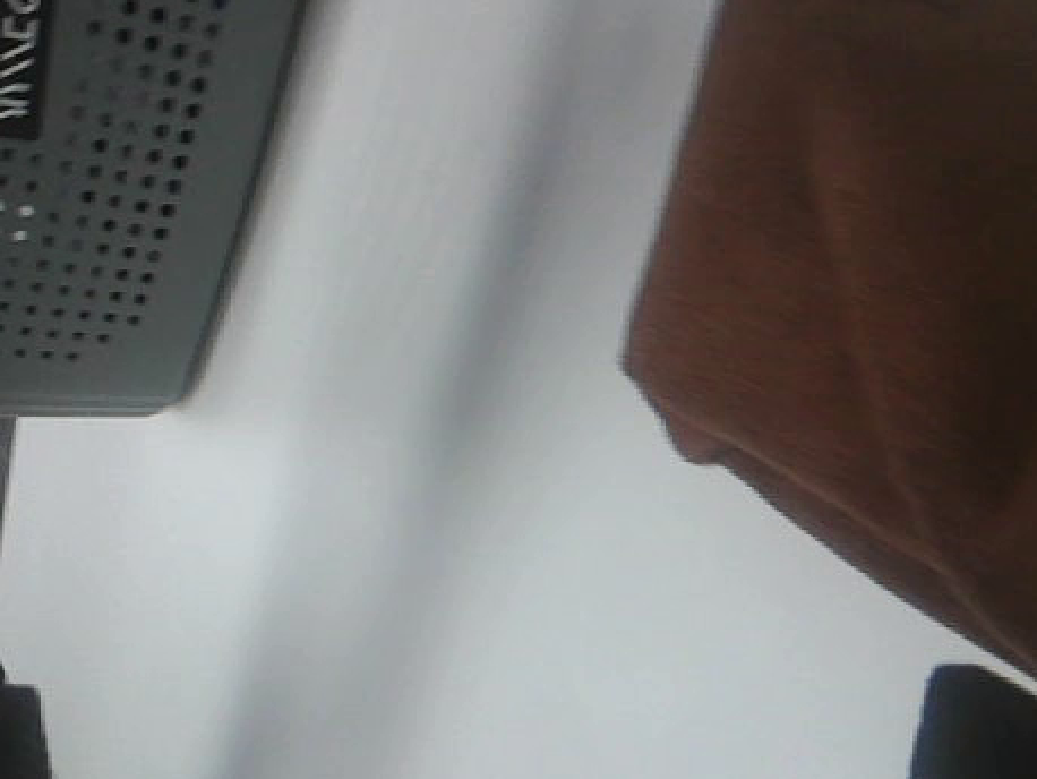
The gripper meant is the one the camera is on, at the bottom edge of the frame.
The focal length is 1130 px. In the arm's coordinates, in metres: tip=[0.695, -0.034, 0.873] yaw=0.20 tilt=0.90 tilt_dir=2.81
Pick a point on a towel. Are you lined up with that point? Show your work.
Towel: pixel (947, 343)
Where the gripper would land, going straight down: (986, 656)
Error right in the image ≈ 0.017 m, ignoring height (the point only appears left of the landing spot because of the viewpoint)
Error up in the image ≈ 0.052 m
Image right, in the arm's axes = (cos(yaw), sin(yaw)) = (cos(0.20), sin(0.20)) = (0.980, 0.199)
Image up, in the arm's axes = (-sin(yaw), cos(yaw)) = (-0.199, 0.980)
Move = error right × image right + error up × image up = 0.017 × (0.980, 0.199) + 0.052 × (-0.199, 0.980) = (0.006, 0.054) m
Goal = tip + move = (0.695, -0.034) + (0.006, 0.054) = (0.701, 0.020) m
Length of the move = √(0.006² + 0.054²) = 0.054 m
Lined up (within 0.02 m)? 0.054 ≥ 0.02, so no
